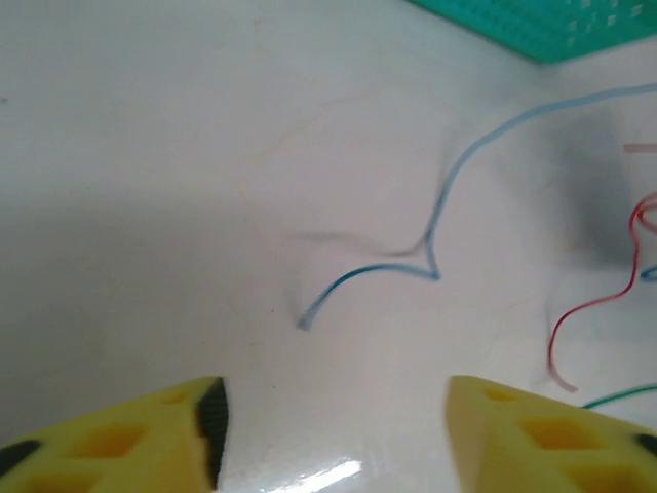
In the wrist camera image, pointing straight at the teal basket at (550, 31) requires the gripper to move up.
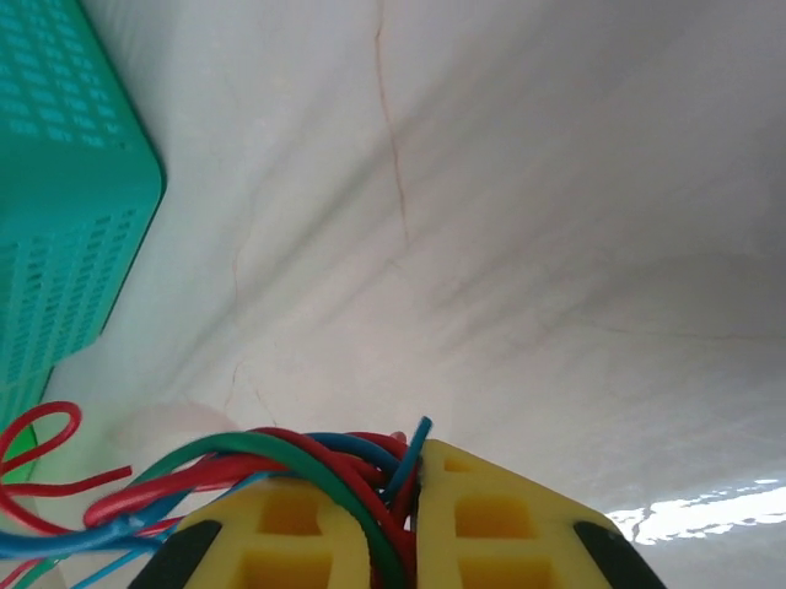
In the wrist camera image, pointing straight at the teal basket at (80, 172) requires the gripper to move up.
